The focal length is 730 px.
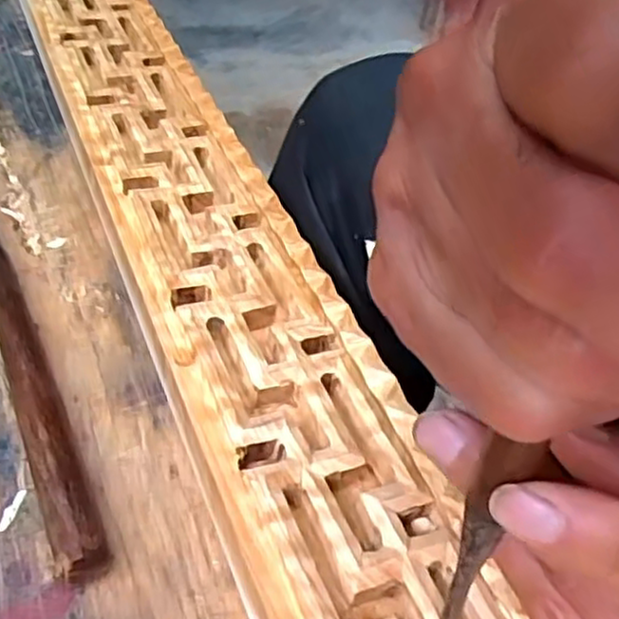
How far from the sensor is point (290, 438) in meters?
0.263

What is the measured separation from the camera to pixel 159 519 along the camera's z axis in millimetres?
266

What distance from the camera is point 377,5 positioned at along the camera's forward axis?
1.773 meters

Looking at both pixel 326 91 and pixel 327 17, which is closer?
pixel 326 91

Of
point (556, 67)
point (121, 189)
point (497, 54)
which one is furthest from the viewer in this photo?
point (121, 189)

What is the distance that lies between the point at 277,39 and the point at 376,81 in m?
1.350

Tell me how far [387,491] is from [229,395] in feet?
0.217

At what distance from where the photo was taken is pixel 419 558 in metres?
0.241

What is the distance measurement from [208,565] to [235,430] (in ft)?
0.154

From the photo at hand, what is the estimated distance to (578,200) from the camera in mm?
105

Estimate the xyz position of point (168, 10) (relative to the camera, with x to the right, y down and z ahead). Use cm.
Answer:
(-32.1, -68.0, 160.7)

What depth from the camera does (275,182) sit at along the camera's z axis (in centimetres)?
38.4

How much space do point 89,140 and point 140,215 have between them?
0.074 metres

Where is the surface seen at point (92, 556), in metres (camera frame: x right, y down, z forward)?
(-0.070, 0.080, 0.235)

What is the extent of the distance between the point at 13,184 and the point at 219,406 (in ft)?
0.663

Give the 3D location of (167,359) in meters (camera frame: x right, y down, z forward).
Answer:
(-0.057, 0.020, 0.289)

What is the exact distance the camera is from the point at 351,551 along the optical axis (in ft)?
0.782

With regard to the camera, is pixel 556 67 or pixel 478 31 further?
pixel 478 31

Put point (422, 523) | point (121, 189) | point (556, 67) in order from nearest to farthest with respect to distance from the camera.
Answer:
point (556, 67)
point (422, 523)
point (121, 189)

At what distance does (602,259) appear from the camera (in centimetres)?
10.4

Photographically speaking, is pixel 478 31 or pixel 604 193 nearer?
pixel 604 193

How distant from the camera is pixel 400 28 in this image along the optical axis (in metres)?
1.759

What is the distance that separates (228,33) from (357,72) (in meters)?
1.357
